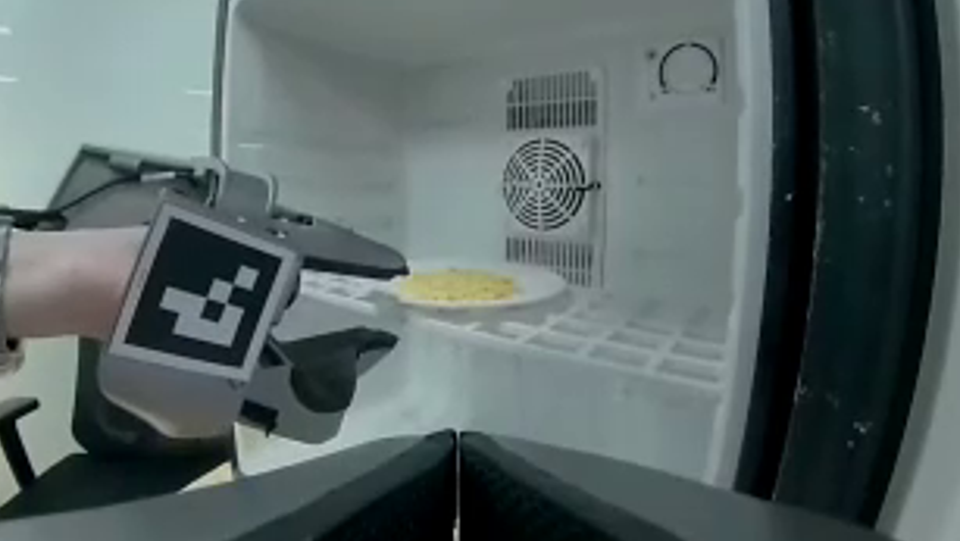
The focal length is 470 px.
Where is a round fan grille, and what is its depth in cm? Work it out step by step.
Position in the image: (548, 182)
Endpoints: (512, 153), (574, 215)
Apparent size = √((574 − 512)² + (215 − 153)²) = 88 px
Real size ≈ 7.9 cm
Distance from the camera = focal length × real size ÷ apparent size = 470 × 7.9 ÷ 88 = 42.2 cm
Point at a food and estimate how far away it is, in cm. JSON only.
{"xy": [445, 289], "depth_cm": 32.8}
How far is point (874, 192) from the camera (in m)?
0.08
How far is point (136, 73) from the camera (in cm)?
125.8
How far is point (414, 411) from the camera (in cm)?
48.7
